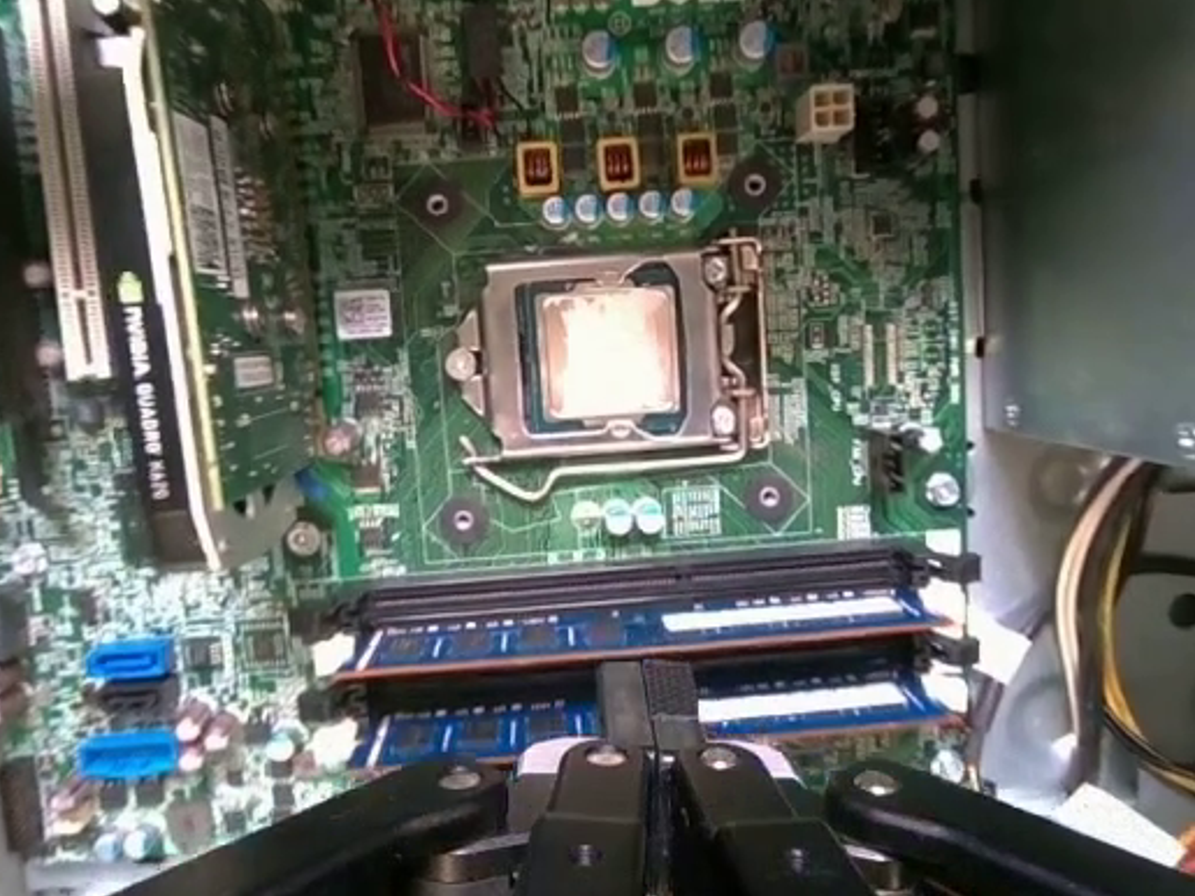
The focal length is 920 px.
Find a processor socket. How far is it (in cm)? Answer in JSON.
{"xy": [585, 356], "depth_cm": 21.6}
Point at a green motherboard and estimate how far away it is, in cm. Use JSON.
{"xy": [560, 240], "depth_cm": 21.5}
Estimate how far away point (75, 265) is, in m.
0.20
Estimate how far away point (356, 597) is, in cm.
21.9
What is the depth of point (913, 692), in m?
0.21
